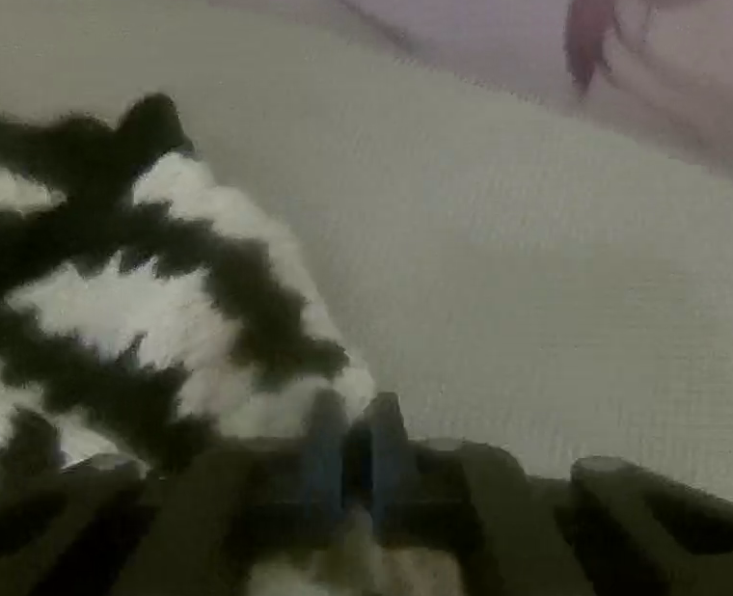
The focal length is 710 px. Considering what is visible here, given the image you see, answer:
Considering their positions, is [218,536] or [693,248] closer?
[218,536]

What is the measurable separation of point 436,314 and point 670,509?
10.9cm

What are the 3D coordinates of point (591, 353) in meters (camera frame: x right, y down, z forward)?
(0.059, 0.015, 0.180)

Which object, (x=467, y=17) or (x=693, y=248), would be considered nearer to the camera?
(x=693, y=248)

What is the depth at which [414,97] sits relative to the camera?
0.821 feet

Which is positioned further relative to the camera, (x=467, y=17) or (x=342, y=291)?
(x=467, y=17)

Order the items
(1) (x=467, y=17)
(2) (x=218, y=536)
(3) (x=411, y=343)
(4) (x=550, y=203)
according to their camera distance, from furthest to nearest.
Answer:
(1) (x=467, y=17)
(4) (x=550, y=203)
(3) (x=411, y=343)
(2) (x=218, y=536)

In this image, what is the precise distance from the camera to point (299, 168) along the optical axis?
21.8 cm

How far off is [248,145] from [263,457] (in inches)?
5.81

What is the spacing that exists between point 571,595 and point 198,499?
0.044m

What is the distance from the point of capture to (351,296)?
18.5 cm

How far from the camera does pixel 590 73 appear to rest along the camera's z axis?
26.9 cm

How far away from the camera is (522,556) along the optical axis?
0.224ft

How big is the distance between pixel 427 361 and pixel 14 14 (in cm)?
24.2

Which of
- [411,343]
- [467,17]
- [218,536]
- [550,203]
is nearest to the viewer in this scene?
[218,536]

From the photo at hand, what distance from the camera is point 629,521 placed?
0.074 m

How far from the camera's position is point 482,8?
27.1 cm

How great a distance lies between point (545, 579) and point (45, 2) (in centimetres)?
31.4

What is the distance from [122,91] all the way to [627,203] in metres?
0.180

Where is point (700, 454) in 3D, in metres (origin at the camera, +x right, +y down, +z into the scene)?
(0.083, 0.040, 0.161)

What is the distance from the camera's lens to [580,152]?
9.37 inches

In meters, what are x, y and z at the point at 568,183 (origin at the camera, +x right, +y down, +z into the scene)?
(0.066, -0.037, 0.226)

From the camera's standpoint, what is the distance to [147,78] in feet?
0.800
